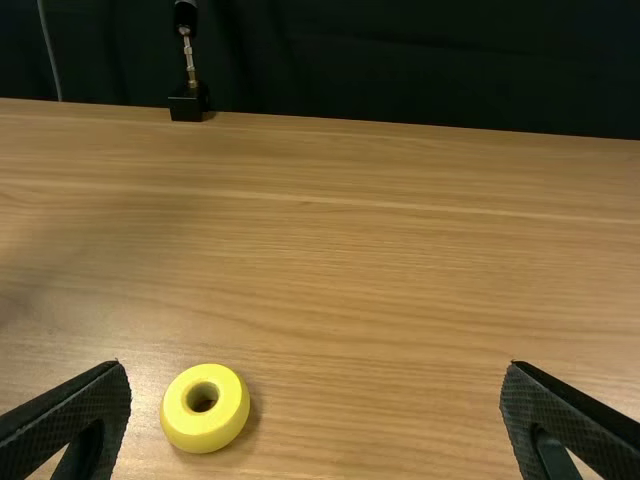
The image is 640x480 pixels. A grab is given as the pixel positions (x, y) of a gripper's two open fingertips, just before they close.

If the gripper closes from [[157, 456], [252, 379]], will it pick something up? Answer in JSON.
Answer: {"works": true}

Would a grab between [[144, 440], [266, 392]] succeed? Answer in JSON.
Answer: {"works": true}

